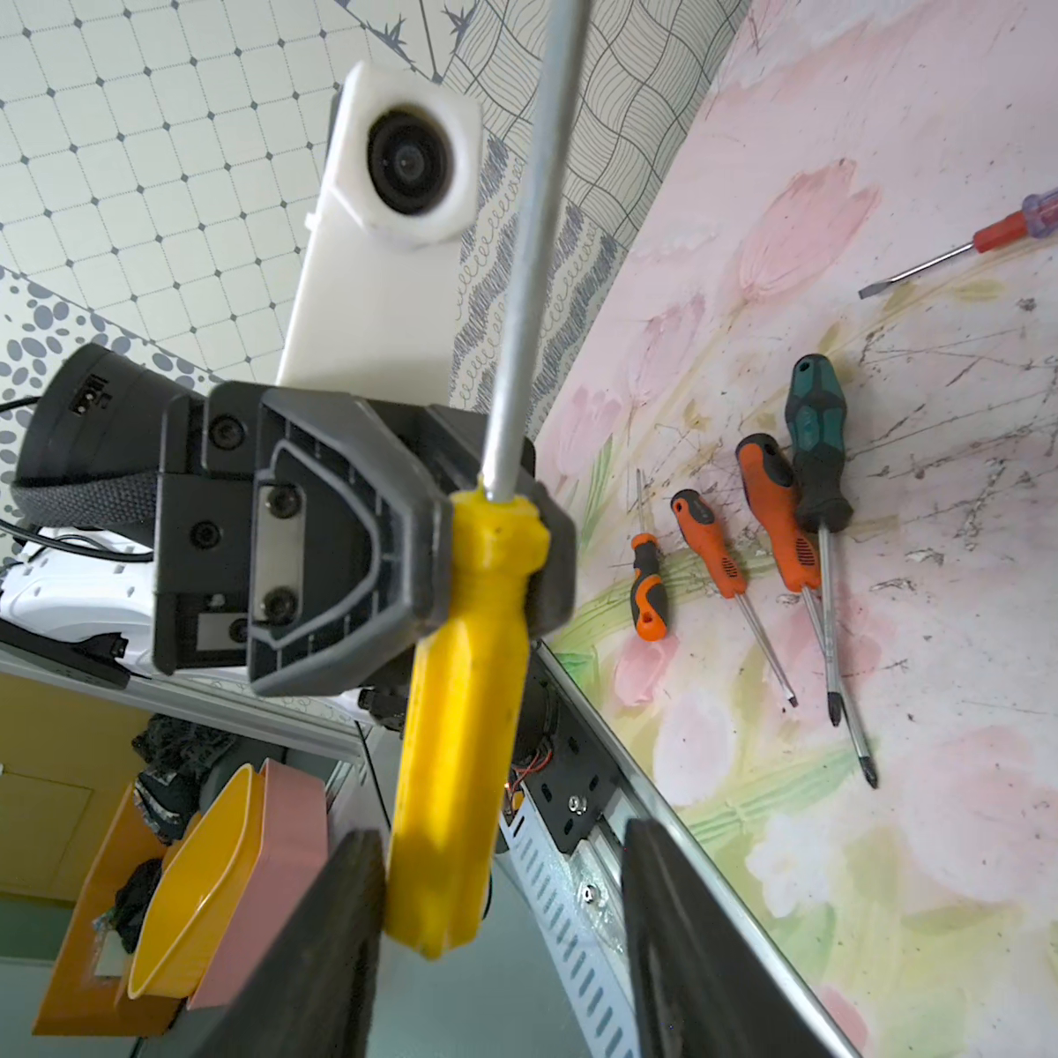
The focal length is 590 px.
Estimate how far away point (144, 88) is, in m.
0.54
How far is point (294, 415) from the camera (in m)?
0.12
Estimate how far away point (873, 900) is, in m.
0.26
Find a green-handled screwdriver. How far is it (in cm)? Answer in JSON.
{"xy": [813, 398], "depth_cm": 35.1}
